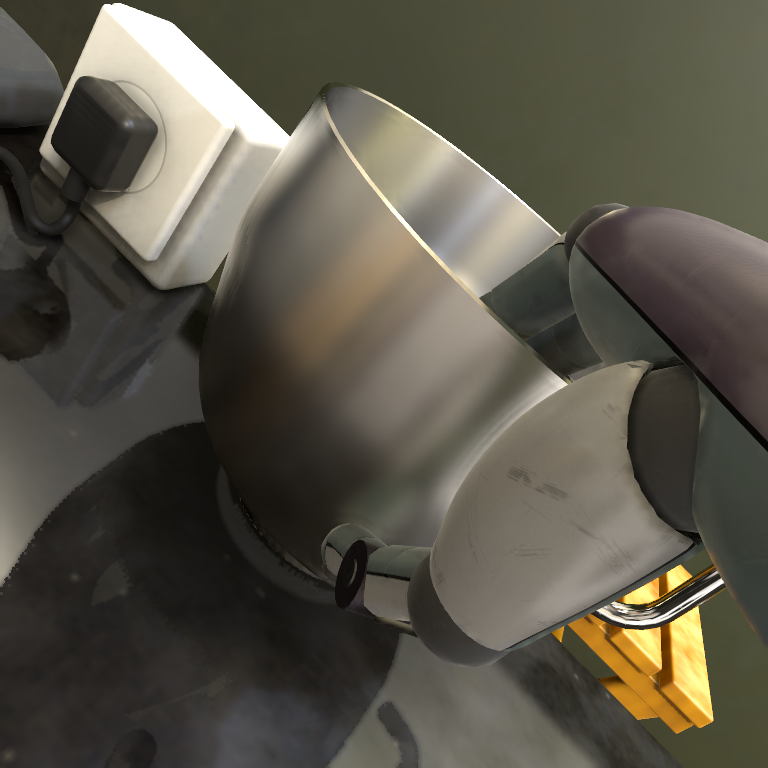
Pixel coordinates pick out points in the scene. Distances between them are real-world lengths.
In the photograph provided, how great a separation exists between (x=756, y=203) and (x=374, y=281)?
0.723 meters

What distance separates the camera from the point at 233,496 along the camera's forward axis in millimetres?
267

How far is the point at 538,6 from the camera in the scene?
0.743m

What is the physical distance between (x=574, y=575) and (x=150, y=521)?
18.5 cm

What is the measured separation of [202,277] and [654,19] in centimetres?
63.7

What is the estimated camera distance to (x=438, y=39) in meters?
0.793

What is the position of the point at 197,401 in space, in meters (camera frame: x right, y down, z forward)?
(-0.087, 0.008, 0.295)

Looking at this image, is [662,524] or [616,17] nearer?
[662,524]

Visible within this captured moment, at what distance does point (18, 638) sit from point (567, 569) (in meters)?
0.164

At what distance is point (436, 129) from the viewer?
2.699 feet

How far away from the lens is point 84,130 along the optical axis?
0.914ft

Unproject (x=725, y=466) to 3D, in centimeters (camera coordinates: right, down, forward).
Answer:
(3.7, 0.9, 6.9)

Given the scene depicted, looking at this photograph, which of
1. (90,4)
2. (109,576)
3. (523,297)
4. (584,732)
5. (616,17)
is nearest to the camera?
(523,297)

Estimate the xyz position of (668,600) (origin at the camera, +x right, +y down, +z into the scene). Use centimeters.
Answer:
(11.2, 8.5, 24.7)

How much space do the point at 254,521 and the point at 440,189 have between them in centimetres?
18.1

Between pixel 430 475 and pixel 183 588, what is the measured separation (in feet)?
0.367

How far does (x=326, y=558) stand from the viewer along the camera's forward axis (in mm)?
175

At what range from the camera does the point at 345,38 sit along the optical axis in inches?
32.89

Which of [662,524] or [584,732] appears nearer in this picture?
[662,524]

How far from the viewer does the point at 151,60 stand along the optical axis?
28.5 centimetres

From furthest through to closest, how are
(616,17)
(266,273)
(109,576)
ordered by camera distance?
1. (616,17)
2. (109,576)
3. (266,273)

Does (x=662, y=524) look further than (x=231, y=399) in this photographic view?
No

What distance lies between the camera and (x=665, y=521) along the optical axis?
0.082 meters
